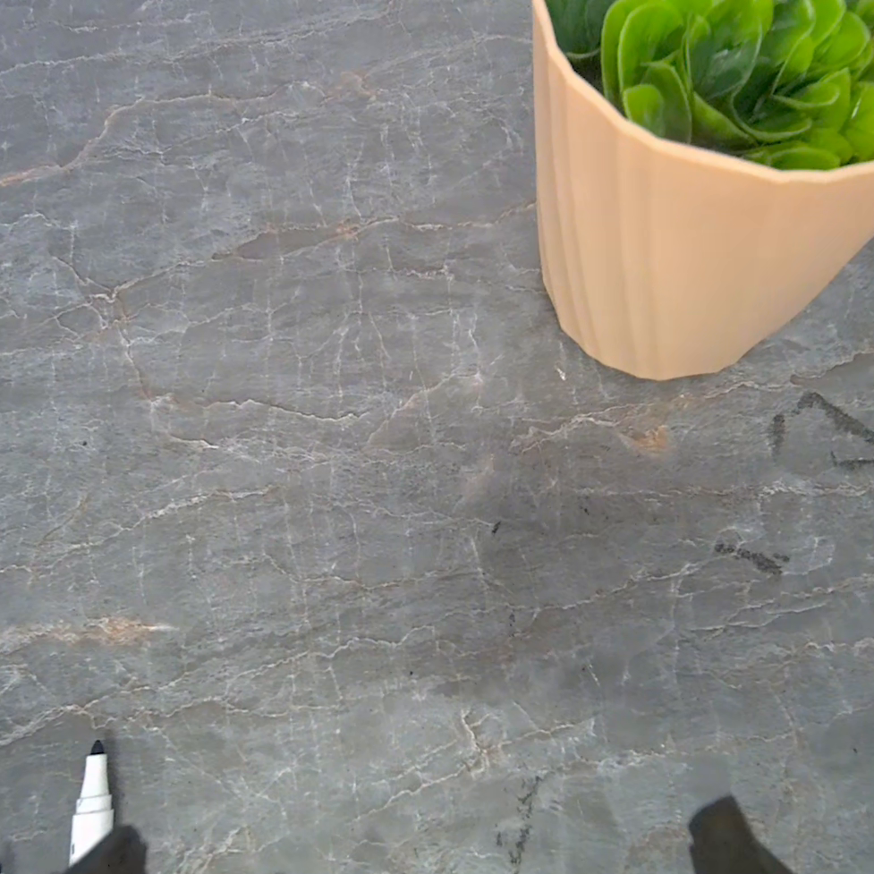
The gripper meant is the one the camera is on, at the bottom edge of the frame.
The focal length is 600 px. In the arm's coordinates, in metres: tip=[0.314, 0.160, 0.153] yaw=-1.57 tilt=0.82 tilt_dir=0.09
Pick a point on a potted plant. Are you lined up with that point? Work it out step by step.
Potted plant: pixel (692, 240)
Where the gripper would land if lowered straight down: (457, 798)
Gap right in the image ≈ 0.076 m
Gap up in the image ≈ 0.146 m
Image right, in the arm's axes = (cos(yaw), sin(yaw)) = (cos(-1.57), sin(-1.57)) = (0.001, -1.000)
Image up, in the arm's axes = (-sin(yaw), cos(yaw)) = (1.000, 0.001)
Move = gap right · image right + gap up · image up = 0.076 · (0.001, -1.000) + 0.146 · (1.000, 0.001) = (0.146, -0.076) m
New position = tip + move = (0.314, 0.160) + (0.146, -0.076) = (0.460, 0.084) m
Distance to move = √(0.146² + (-0.076)²) = 0.165 m
Lined up (within 0.02 m)? 0.165 ≥ 0.02, so no
